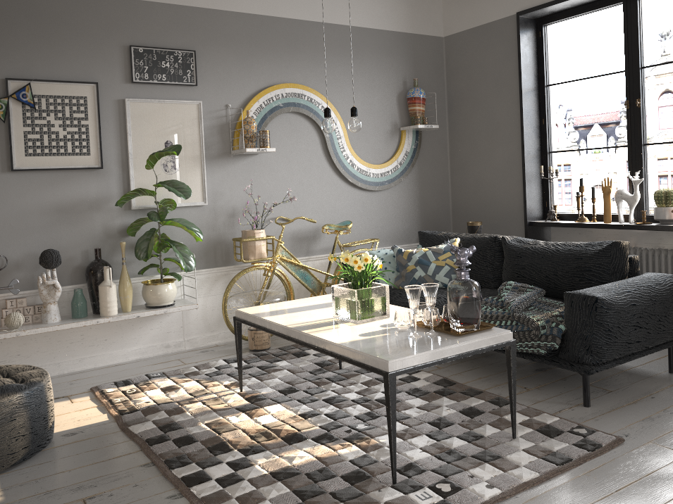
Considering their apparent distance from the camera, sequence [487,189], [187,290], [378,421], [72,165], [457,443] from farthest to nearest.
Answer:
[487,189], [187,290], [72,165], [378,421], [457,443]

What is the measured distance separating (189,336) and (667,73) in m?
37.3

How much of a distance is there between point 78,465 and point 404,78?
4.34 metres

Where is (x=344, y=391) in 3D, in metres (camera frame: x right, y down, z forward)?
(0.04, 0.79, 3.64)

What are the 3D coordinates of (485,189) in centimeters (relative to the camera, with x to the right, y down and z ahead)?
(141, -59, 585)

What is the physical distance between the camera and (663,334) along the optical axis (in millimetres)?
3492

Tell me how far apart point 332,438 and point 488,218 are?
135 inches

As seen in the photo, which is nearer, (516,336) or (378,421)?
(378,421)

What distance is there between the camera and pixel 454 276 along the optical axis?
4.55 metres

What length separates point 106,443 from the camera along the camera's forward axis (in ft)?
10.2

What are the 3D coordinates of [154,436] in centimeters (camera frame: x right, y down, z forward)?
(-89, 89, 312)

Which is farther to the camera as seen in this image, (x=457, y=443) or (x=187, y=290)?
(x=187, y=290)

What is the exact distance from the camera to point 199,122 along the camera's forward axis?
4.74m

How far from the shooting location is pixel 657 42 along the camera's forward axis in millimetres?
34692

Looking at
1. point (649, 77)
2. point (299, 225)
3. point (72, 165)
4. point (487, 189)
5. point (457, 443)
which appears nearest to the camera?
point (457, 443)

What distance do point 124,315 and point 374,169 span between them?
2559 mm

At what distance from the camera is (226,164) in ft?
16.1

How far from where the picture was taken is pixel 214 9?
476 cm

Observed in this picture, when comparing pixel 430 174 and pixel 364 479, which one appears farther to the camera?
pixel 430 174

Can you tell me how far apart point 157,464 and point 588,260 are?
2630mm

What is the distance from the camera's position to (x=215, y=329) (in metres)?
4.96

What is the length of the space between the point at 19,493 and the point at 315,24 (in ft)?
13.5

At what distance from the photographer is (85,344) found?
14.5ft
